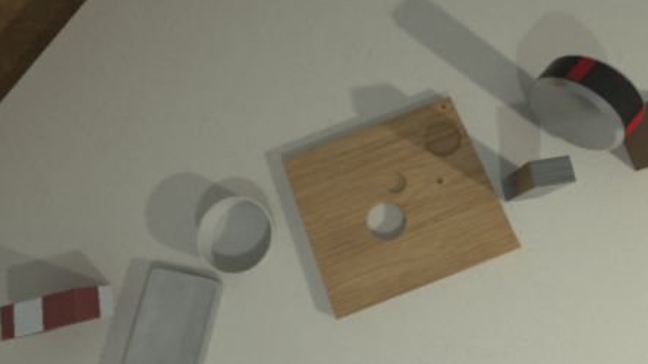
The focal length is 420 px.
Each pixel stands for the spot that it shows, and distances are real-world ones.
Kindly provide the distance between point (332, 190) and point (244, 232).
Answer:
9 centimeters
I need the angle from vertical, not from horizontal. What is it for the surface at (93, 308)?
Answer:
0°
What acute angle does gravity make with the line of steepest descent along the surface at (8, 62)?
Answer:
0°
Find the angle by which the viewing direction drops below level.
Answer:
77°
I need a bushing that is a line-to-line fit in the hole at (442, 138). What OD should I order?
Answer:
3 centimeters
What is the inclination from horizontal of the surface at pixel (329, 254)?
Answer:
0°
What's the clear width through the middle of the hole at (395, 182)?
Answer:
2 centimeters
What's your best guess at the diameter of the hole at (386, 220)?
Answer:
3 centimeters
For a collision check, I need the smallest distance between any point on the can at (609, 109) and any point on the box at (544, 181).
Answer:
4 centimeters
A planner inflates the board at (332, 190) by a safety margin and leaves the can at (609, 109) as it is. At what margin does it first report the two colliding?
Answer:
6 centimeters
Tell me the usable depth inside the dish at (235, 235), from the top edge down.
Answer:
2 centimeters
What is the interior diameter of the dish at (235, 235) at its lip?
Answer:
6 centimeters
